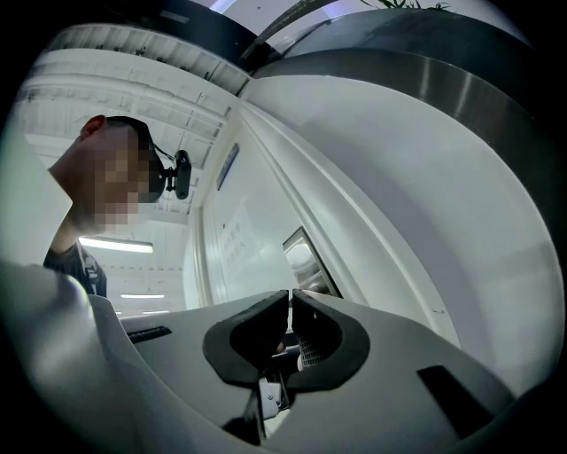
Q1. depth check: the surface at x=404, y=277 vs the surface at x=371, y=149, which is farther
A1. The surface at x=371, y=149.

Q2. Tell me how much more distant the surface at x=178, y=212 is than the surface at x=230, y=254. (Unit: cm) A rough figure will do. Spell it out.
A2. Eighty-four centimetres.

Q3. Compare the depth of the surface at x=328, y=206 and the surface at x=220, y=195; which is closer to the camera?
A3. The surface at x=328, y=206.

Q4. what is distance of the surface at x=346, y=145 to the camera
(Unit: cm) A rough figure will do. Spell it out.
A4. Twenty centimetres.

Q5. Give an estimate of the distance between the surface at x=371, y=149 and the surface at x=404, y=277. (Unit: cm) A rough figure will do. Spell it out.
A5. Nineteen centimetres.

